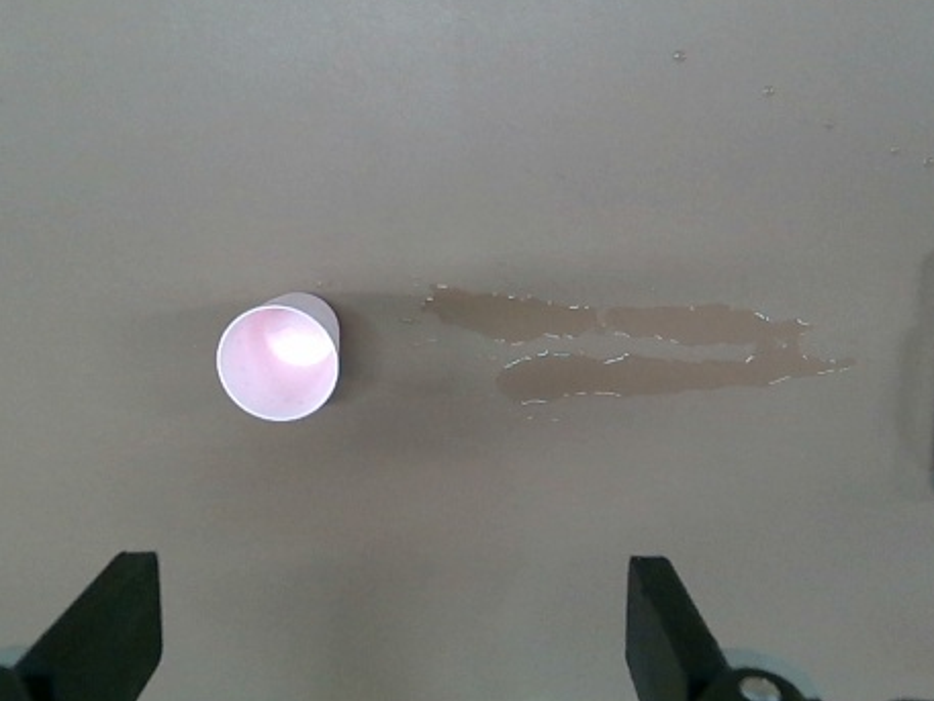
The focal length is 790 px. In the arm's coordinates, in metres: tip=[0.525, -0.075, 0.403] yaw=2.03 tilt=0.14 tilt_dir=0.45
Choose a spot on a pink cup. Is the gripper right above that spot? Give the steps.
Pink cup: at (281, 348)
Going straight down, the gripper lands at: (432, 229)
Error right in the picture ≈ -0.112 m
Error up in the picture ≈ -0.082 m
Picture right, in the arm's axes = (cos(yaw), sin(yaw)) = (cos(2.03), sin(2.03)) = (-0.443, 0.896)
Picture up, in the arm's axes = (-sin(yaw), cos(yaw)) = (-0.896, -0.443)
Move = error right × picture right + error up × picture up = -0.112 × (-0.443, 0.896) + (-0.082) × (-0.896, -0.443) = (0.123, -0.064) m
Goal = tip + move = (0.525, -0.075) + (0.123, -0.064) = (0.648, -0.139) m
Distance to move = √(0.123² + (-0.064)²) = 0.139 m
Lined up (within 0.02 m)? 0.139 ≥ 0.02, so no
